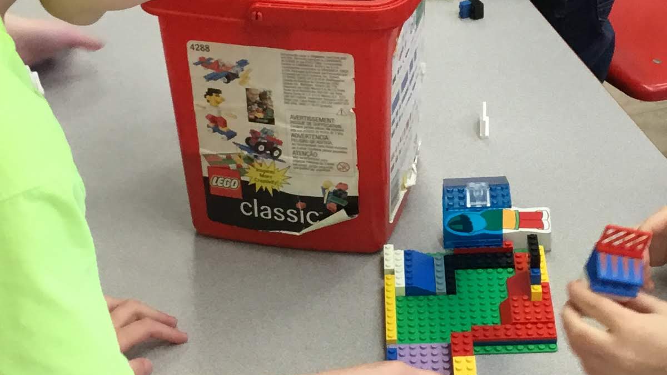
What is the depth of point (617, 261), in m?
0.984
